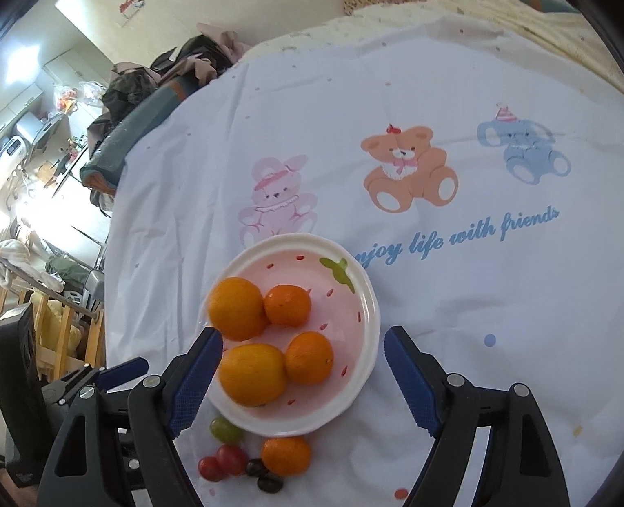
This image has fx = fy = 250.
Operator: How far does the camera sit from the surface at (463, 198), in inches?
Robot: Its depth is about 8.4in.
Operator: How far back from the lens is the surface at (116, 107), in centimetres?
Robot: 52.3cm.
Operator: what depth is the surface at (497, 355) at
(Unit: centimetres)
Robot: The depth is 14.2cm.
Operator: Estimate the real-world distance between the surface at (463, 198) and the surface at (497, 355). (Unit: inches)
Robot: Close to 5.9in.
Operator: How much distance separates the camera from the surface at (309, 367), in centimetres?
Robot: 18.0cm.
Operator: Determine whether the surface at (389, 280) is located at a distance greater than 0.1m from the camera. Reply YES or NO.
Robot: YES.
